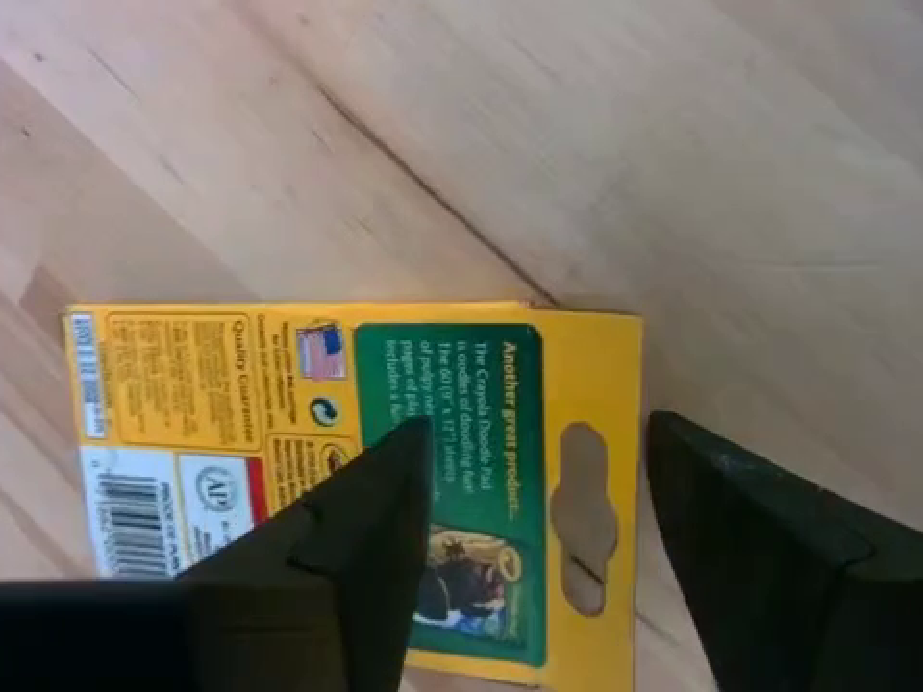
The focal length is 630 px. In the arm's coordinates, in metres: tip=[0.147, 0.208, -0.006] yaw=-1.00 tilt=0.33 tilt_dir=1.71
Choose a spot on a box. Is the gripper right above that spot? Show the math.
Box: pixel (237, 395)
Spot straight below the gripper: (553, 448)
Gap right in the image ≈ -0.055 m
Gap up in the image ≈ 0.008 m
Image right, in the arm's axes = (cos(yaw), sin(yaw)) = (cos(-1.00), sin(-1.00)) = (0.540, -0.841)
Image up, in the arm's axes = (-sin(yaw), cos(yaw)) = (0.841, 0.540)
Move = gap right × image right + gap up × image up = -0.055 × (0.540, -0.841) + 0.008 × (0.841, 0.540) = (-0.023, 0.051) m
Target = tip + move = (0.147, 0.208) + (-0.023, 0.051) = (0.124, 0.259) m
Distance to move = √((-0.023)² + 0.051²) = 0.056 m
Lined up (within 0.02 m)? 0.056 ≥ 0.02, so no
